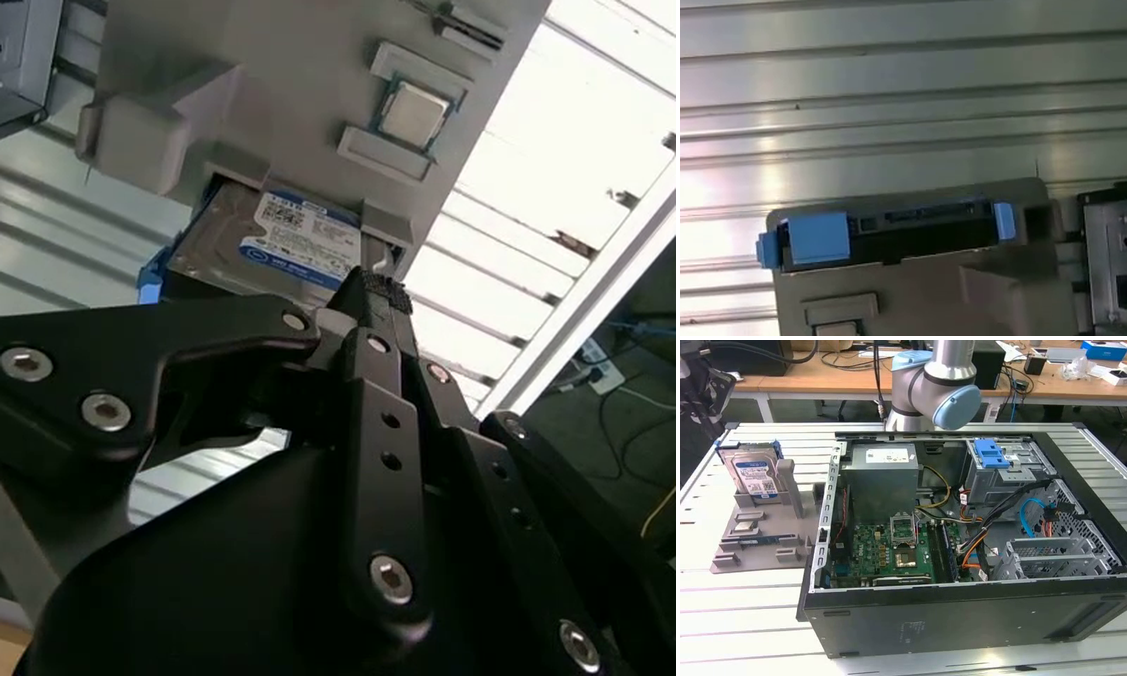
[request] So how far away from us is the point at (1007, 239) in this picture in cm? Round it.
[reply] ~22 centimetres
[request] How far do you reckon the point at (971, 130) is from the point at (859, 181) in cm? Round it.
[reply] ~10 centimetres
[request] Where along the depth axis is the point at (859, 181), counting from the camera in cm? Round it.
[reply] ~38 centimetres
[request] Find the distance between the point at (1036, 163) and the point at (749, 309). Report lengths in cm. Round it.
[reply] ~25 centimetres
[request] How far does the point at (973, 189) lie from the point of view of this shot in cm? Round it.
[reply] ~38 centimetres
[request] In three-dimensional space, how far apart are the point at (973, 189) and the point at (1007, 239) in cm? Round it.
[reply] ~17 centimetres
